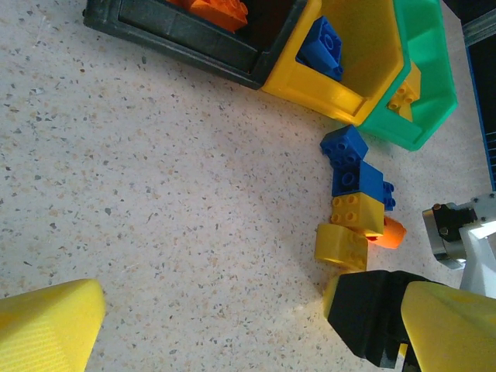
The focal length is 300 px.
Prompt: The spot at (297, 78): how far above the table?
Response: 0.042 m.

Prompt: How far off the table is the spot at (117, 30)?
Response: 0.030 m.

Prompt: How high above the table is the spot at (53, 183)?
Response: 0.000 m.

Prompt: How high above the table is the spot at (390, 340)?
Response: 0.071 m.

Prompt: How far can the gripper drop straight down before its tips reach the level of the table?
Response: 0.108 m.

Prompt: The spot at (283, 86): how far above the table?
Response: 0.037 m.

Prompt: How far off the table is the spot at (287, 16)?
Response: 0.067 m.

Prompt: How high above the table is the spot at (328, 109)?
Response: 0.033 m.

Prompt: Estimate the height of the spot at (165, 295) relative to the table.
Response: 0.000 m.

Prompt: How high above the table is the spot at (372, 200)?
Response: 0.032 m.

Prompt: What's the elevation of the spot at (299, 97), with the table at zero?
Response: 0.034 m.

